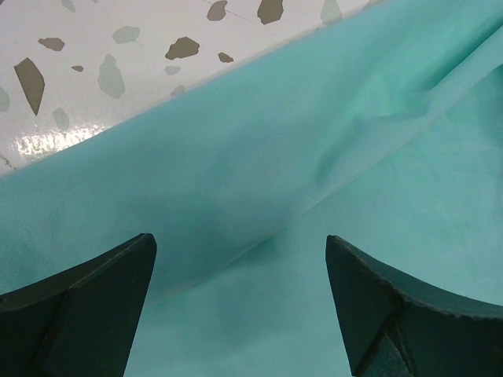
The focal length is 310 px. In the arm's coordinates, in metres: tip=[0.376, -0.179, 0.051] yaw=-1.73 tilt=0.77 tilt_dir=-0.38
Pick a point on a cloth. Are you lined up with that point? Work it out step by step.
Cloth: pixel (360, 133)
Spot straight below the gripper: (228, 225)
Offset right in the picture ≈ 0.086 m
Offset up in the picture ≈ 0.057 m
Picture right, in the arm's axes = (cos(yaw), sin(yaw)) = (cos(-1.73), sin(-1.73)) = (-0.159, -0.987)
Picture up, in the arm's axes = (-sin(yaw), cos(yaw)) = (0.987, -0.159)
Move = offset right * picture right + offset up * picture up = 0.086 * (-0.159, -0.987) + 0.057 * (0.987, -0.159) = (0.043, -0.094) m
Target = tip + move = (0.376, -0.179) + (0.043, -0.094) = (0.419, -0.273) m
Distance to move = sqrt(0.043^2 + (-0.094)^2) = 0.103 m
Lined up (within 0.02 m)? 0.103 >= 0.02, so no
